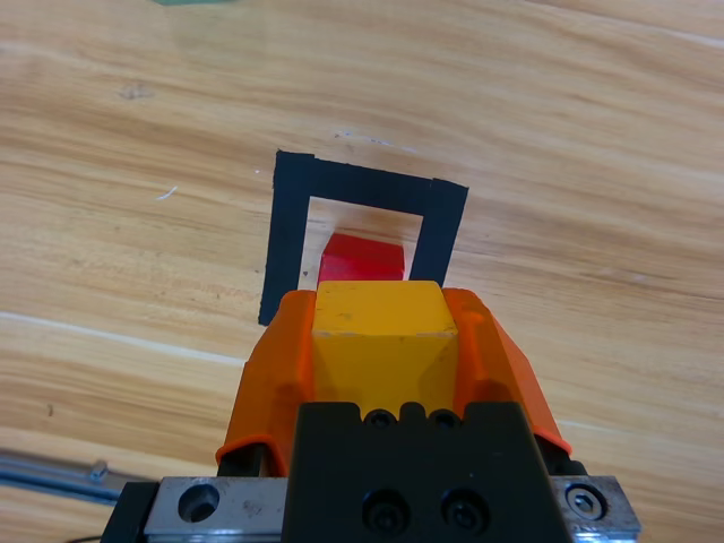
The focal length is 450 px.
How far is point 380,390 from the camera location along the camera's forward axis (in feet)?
0.404

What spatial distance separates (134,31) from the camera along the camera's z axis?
0.711ft

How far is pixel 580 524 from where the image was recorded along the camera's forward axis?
73 millimetres

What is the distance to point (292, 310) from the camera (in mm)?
127

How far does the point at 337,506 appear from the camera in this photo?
0.065m

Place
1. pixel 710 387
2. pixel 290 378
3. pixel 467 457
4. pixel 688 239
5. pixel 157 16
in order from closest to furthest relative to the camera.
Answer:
pixel 467 457 < pixel 290 378 < pixel 157 16 < pixel 688 239 < pixel 710 387

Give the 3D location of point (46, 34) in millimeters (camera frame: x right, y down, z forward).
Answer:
(-158, -123, 220)

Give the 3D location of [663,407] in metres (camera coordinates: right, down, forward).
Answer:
(0.187, 0.079, 0.272)

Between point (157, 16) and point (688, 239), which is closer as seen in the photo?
point (157, 16)

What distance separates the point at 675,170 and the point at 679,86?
40mm

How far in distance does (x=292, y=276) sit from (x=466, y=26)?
6.13 inches

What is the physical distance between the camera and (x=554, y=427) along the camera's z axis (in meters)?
0.092

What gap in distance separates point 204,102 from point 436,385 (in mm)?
189

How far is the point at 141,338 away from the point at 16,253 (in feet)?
0.288

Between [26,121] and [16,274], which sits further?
[16,274]

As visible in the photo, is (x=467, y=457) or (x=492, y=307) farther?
(x=492, y=307)

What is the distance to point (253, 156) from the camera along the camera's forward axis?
0.234 m

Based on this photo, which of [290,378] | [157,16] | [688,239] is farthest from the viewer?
[688,239]

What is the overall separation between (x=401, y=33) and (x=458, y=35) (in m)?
0.027

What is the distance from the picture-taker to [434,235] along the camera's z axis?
0.798 feet

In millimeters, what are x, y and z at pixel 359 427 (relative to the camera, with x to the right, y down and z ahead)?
(0, 26, 78)

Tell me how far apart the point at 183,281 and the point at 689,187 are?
28.1cm

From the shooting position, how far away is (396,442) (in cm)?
7.5
